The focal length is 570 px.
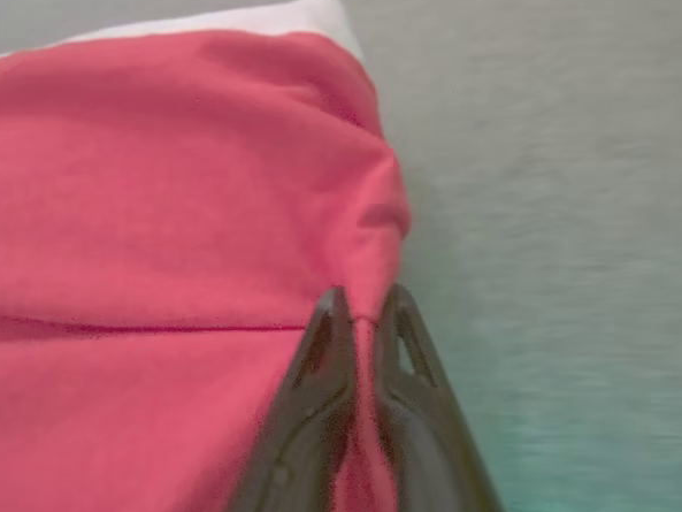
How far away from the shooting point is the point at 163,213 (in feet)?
0.44

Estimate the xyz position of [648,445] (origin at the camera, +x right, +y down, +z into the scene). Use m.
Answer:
(0.068, 0.042, 0.122)

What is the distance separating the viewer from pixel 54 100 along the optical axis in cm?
14.8

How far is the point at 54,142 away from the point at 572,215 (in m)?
0.14

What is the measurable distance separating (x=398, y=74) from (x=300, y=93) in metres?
0.06

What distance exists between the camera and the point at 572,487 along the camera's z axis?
12.0 centimetres

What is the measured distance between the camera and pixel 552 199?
156 mm

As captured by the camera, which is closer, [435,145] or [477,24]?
[435,145]

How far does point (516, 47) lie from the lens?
0.19 meters

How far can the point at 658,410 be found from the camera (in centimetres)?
12.5

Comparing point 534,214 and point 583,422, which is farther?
point 534,214

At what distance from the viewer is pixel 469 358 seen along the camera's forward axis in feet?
0.45

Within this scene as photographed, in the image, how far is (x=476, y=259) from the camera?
0.15 meters

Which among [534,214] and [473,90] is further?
[473,90]

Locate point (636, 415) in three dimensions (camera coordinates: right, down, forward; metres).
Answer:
(0.067, 0.036, 0.125)

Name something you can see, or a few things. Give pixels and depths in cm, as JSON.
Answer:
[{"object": "folded red garment", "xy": [22, 305], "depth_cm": 12.3}]

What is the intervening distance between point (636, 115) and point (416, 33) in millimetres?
79

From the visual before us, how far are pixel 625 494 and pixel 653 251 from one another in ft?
0.20
